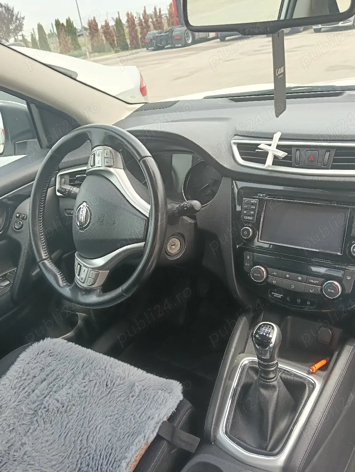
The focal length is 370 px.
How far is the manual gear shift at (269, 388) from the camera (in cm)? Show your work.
Opposite edges: (278, 327), (242, 448)
Real size ≈ 21.8 cm
Size in the image = √((278 − 242)² + (448 − 327)²) = 126 px
Depth = focal length × real size ÷ size in the image = 370 × 21.8 ÷ 126 = 64.0 cm
